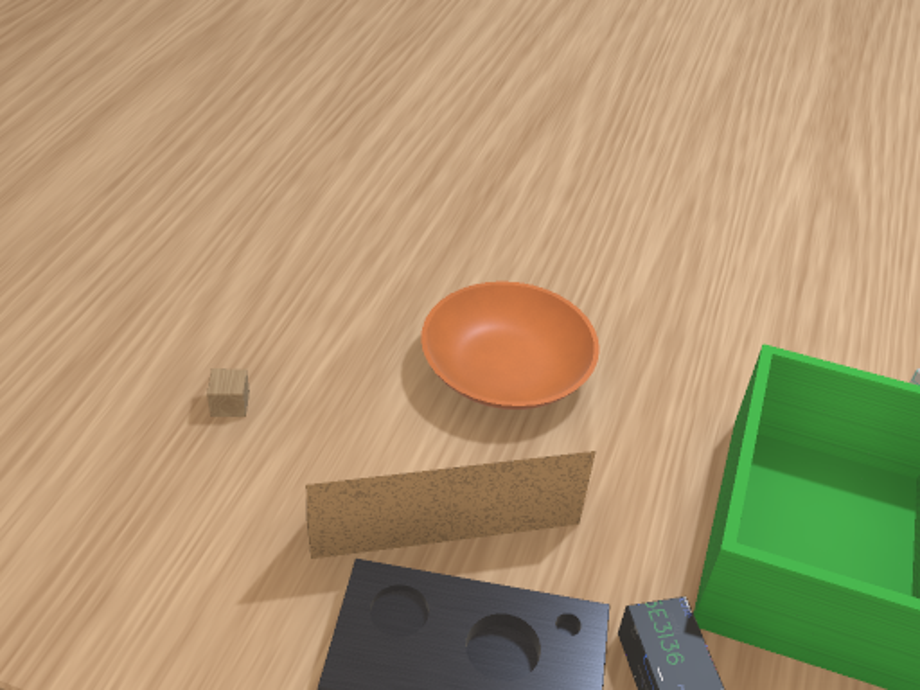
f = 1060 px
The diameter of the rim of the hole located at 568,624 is 1.2 centimetres.
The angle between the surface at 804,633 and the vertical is 0°.
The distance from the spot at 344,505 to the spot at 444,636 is 7.7 centimetres.
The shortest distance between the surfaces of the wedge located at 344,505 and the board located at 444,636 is 1.5 centimetres.
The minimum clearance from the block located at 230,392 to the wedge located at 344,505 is 7.9 centimetres.
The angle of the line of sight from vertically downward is 46°.
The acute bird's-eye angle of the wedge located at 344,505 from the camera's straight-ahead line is 76°.
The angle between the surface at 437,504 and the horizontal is 90°.
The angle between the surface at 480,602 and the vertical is 90°.
